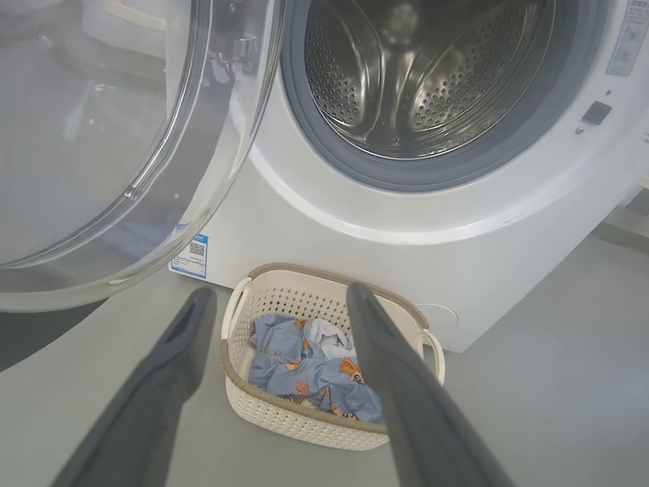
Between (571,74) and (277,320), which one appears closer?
(571,74)

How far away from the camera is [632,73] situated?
0.379m

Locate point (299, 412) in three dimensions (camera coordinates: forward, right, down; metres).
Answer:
(0.376, -0.030, 0.189)

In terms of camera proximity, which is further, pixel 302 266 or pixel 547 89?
pixel 302 266

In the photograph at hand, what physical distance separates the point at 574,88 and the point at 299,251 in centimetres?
40.8

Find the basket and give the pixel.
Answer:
(290,413)

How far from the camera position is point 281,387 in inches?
18.00

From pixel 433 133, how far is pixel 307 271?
0.920 ft

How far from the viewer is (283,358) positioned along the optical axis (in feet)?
1.586

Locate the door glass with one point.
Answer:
(59, 134)

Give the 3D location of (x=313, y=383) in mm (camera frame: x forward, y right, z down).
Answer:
(473, -18, 197)

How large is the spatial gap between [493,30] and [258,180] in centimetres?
33.0

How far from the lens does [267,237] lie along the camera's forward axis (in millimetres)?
526

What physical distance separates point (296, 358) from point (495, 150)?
15.62 inches

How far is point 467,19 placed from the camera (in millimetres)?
406

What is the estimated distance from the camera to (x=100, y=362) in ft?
1.545

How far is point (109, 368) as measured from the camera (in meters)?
0.469

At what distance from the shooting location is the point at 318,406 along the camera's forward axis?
1.509ft
